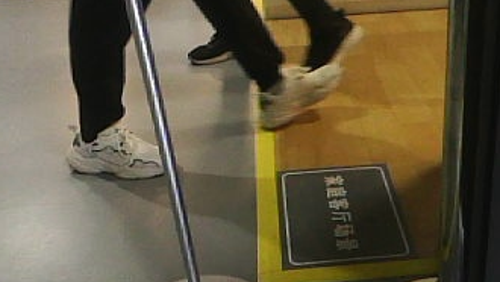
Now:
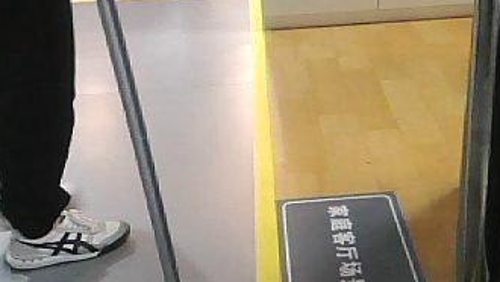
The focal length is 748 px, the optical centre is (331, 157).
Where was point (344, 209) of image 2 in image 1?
[339, 179]
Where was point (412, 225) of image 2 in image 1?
[402, 192]
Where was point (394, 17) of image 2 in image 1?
[390, 8]
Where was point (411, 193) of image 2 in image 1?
[401, 165]
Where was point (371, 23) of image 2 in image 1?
[369, 13]
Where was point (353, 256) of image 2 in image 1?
[347, 220]
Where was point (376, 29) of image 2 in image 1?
[373, 19]
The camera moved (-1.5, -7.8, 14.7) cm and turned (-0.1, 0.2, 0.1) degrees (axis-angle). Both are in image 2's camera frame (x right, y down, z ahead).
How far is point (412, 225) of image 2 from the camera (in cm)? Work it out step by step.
In image 1: (402, 192)
Lens distortion: small
Corrected for the turn = (402, 192) rotated by (0.1, -0.2, -0.1) degrees = (399, 191)
Shift in y = 191 − 225 = -34 px
Pixels from centre = 191 − 157 = 34 px
Depth = (focal length × move down − pixels from centre × move ahead) / shift = (748 × (-7.8) − 34 × 14.7) / (-34) = (-5834.4 − 499.8) / (-34) = -6334.2 / (-34) = 186.3 cm
